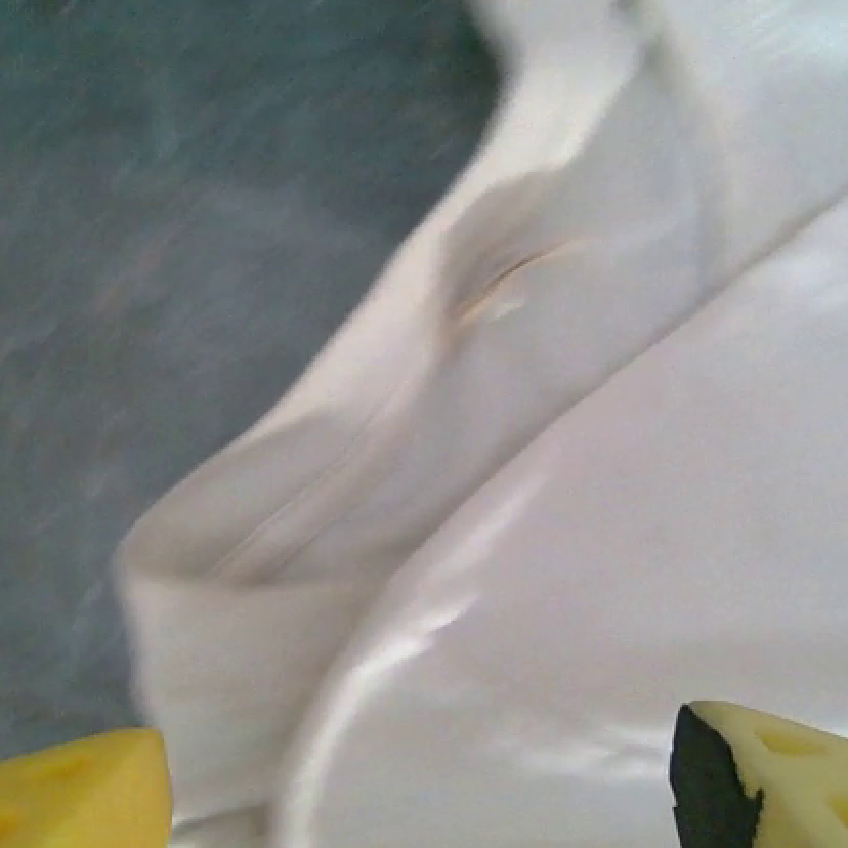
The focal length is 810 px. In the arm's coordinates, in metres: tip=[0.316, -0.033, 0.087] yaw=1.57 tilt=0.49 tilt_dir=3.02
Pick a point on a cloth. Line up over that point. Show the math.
Cloth: at (379, 488)
Where the gripper would land: (399, 623)
Error right in the picture ≈ -0.004 m
Error up in the picture ≈ 0.029 m
Picture right, in the arm's axes = (cos(yaw), sin(yaw)) = (cos(1.57), sin(1.57)) = (0.001, 1.000)
Picture up, in the arm's axes = (-sin(yaw), cos(yaw)) = (-1.000, 0.001)
Move = error right × picture right + error up × picture up = -0.004 × (0.001, 1.000) + 0.029 × (-1.000, 0.001) = (-0.029, -0.004) m
Goal = tip + move = (0.316, -0.033) + (-0.029, -0.004) = (0.287, -0.037) m
Distance to move = √((-0.029)² + (-0.004)²) = 0.029 m
Lined up already (within 0.02 m)? 0.029 ≥ 0.02, so no
